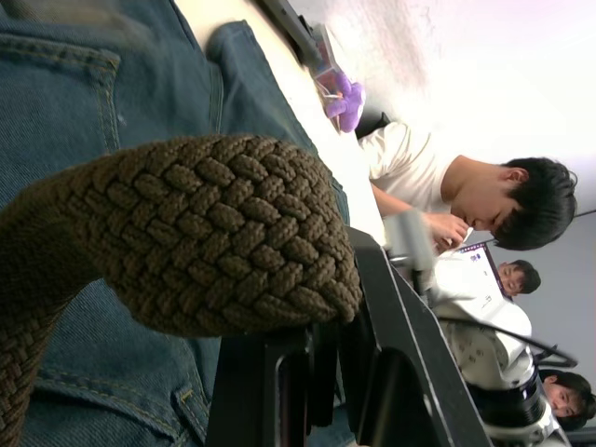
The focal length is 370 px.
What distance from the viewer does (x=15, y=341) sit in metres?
0.10

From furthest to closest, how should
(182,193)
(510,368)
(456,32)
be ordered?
(456,32) → (510,368) → (182,193)

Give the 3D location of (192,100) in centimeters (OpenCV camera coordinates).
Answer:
(-9.0, -10.4, 31.0)

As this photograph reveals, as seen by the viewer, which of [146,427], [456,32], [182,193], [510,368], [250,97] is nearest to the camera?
[182,193]

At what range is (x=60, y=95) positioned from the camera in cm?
20.2

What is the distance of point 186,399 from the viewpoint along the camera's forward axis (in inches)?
7.98

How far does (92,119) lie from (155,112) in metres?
0.06

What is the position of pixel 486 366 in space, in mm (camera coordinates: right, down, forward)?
(147, 112, 282)

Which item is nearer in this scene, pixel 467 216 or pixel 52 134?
pixel 52 134

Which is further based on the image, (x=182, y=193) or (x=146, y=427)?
(x=146, y=427)

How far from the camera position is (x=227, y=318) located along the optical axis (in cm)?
5.8

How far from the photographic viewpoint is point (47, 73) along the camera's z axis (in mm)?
199

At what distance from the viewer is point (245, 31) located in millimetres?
480

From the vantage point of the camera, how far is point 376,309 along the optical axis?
63mm

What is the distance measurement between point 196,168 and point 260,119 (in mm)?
357

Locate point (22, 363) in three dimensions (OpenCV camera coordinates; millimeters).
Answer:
(-74, 38, 97)

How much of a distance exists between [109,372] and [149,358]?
0.02 meters

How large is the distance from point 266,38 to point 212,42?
0.19m

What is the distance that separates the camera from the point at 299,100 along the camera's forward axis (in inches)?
24.06

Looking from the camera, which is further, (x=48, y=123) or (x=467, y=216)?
(x=467, y=216)

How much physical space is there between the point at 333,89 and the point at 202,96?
1.517 ft

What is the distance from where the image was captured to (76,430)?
149 millimetres

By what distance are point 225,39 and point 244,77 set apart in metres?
0.05
